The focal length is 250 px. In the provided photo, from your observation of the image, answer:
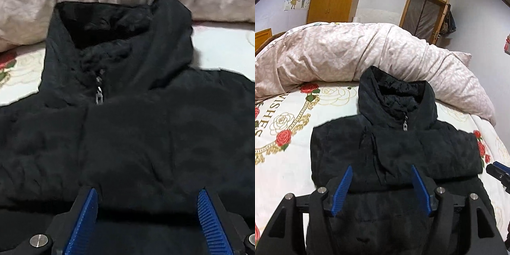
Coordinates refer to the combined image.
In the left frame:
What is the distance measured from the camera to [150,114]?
0.25m

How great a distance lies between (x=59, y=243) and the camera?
74 mm

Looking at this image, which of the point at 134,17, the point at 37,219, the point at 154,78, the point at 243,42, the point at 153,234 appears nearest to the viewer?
the point at 153,234

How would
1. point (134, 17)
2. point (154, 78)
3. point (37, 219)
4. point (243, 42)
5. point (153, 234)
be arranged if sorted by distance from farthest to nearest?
point (134, 17)
point (243, 42)
point (154, 78)
point (37, 219)
point (153, 234)

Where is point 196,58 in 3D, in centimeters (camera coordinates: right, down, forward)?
(12.7, -12.9, 43.1)

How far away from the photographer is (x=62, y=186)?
0.23 metres

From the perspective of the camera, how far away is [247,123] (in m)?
0.23

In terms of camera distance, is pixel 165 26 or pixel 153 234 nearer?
pixel 153 234

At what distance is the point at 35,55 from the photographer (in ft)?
1.99

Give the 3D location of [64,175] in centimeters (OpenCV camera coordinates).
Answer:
(-6.3, 4.7, 23.5)

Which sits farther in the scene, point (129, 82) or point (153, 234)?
point (129, 82)

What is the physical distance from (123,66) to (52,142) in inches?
6.64

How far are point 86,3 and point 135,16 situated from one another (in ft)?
0.35

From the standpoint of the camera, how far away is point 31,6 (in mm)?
539

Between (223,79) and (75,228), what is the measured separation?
297 mm

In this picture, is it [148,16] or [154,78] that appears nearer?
[154,78]

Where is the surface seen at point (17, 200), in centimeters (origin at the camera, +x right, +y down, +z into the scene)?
(-13.1, 8.6, 26.4)

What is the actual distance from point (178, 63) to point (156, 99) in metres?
0.11

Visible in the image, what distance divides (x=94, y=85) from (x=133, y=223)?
0.22 m

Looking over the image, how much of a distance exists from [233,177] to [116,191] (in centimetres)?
10.7

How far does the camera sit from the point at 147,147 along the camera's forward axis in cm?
23.3

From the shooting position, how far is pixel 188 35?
358 mm

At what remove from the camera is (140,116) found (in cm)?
25.0
